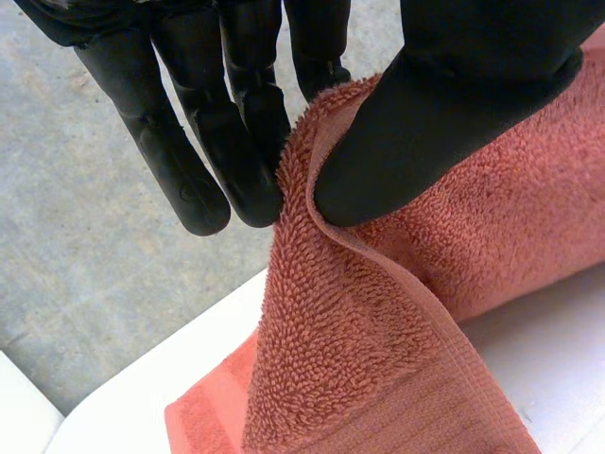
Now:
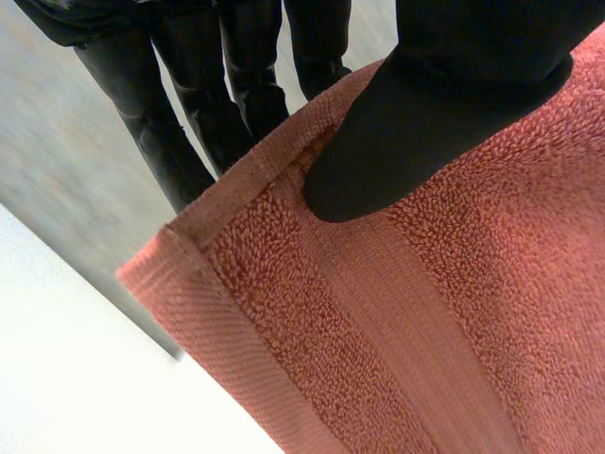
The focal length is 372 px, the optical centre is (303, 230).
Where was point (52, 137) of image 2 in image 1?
out of view
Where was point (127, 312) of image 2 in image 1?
[6, 347]
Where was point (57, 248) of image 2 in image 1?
out of view
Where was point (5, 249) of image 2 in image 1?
out of view
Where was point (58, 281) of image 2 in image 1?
out of view
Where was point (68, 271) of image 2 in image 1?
out of view
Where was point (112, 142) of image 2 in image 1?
[21, 130]
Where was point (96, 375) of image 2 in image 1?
out of view
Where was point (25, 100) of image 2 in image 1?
out of view
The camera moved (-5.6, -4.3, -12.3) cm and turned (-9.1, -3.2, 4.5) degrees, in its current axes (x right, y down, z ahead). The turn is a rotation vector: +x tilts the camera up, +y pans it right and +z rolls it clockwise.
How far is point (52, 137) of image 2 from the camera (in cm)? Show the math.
Match in image 1: out of view, so can't triangulate
Estimated depth: about 63.6 cm
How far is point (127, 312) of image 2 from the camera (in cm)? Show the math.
Match in image 1: (6, 347)
Lens distortion: small
Without the rotation = (6, 347) rotated by (9.1, 3.2, -4.5) degrees = (56, 301)
Disparity in x = 56 - 127 = -71 px
Pixels from centre = 56 - 303 = -247 px
Depth = (focal length * move right - pixels from centre * move ahead) / disparity = (372 * (-5.6) - (-247) * (-12.3)) / (-71) = (-2083.2 - 3038.1) / (-71) = -5121.3 / (-71) = 72.1 cm
